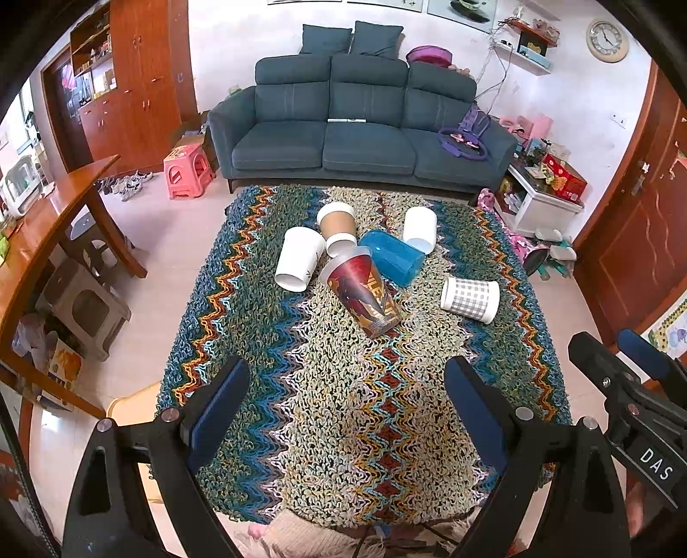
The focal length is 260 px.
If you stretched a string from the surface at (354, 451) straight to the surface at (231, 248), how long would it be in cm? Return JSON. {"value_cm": 39.9}
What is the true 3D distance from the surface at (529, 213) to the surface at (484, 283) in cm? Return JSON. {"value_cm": 151.8}
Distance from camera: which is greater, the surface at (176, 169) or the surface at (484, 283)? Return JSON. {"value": "surface at (176, 169)"}
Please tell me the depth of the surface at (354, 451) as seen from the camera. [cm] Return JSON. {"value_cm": 27.6}
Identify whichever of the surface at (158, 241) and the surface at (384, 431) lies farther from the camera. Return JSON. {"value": "surface at (158, 241)"}
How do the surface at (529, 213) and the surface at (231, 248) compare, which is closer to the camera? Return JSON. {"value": "surface at (231, 248)"}
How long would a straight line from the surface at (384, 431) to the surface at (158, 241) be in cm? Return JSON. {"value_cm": 169.9}
